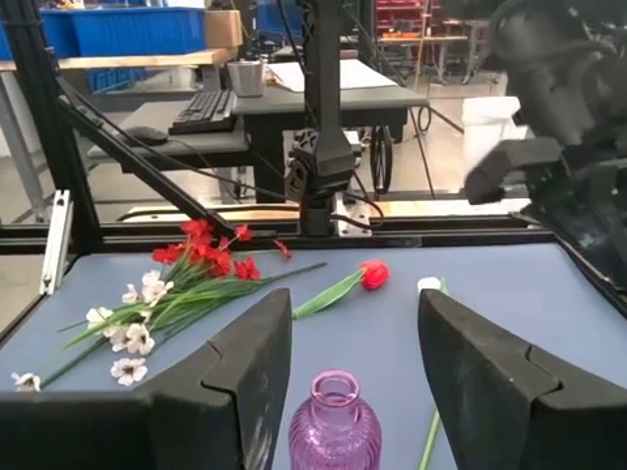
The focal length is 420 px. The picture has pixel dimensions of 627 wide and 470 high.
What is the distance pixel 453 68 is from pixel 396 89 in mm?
3834

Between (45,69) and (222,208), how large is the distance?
334 mm

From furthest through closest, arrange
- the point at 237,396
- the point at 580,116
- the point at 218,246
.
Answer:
1. the point at 218,246
2. the point at 580,116
3. the point at 237,396

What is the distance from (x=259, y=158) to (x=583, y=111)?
78.4 cm

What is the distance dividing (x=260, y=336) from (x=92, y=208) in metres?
0.650

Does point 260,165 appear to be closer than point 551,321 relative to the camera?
No

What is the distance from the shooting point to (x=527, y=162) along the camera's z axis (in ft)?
0.807

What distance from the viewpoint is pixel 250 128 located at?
947 millimetres

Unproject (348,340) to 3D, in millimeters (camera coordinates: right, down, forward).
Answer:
(39, 118, 470)

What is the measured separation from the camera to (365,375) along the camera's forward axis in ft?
1.398

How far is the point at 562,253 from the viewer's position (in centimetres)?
61.3

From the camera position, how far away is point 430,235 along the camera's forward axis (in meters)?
0.646

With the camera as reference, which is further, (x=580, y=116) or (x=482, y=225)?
(x=482, y=225)

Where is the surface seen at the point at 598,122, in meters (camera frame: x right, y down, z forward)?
(0.178, -0.071, 0.260)

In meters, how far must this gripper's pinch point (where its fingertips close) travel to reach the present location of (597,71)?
0.260

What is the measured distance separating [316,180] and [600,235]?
396 millimetres

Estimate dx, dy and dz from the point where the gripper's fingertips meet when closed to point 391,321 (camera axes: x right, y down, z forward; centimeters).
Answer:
(8.1, 8.4, 38.8)

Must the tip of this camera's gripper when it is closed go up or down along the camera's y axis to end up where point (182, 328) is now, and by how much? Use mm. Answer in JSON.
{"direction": "down", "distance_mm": 91}

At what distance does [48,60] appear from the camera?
0.528m

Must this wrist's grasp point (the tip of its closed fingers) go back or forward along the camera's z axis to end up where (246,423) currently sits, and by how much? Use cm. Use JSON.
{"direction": "back", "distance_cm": 4.3}

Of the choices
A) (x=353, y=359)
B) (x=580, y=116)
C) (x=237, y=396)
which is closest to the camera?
(x=237, y=396)

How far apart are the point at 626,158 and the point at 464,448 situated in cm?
25.3

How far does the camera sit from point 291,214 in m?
0.748

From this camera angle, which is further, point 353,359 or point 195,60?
point 195,60

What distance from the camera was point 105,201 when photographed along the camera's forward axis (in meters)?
2.788

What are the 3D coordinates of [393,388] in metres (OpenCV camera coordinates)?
(0.079, 0.150, 0.410)

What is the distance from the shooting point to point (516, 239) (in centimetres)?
64.3
